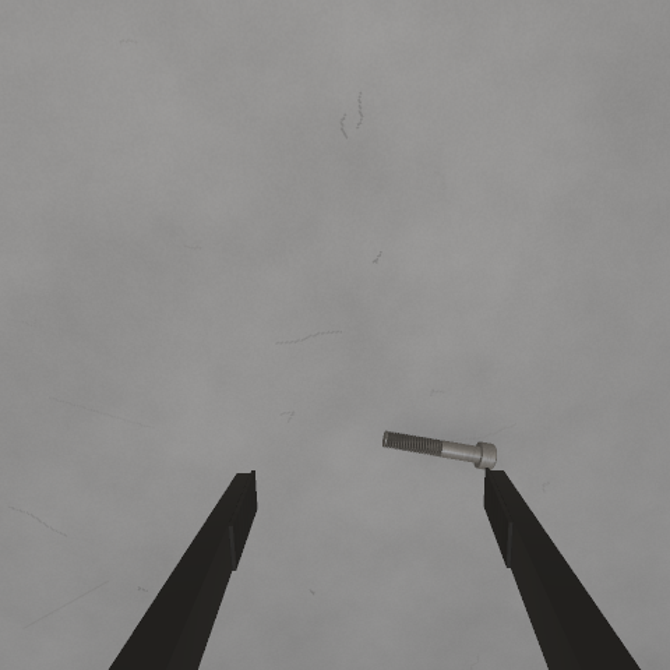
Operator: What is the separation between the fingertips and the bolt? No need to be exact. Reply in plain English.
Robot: About 3 inches.
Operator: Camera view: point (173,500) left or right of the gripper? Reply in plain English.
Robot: Pretty sure it's left.
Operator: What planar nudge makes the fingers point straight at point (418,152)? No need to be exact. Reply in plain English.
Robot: The move is 1 inch to the right and 3 inches up.
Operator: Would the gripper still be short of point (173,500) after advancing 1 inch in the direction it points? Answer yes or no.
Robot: Yes
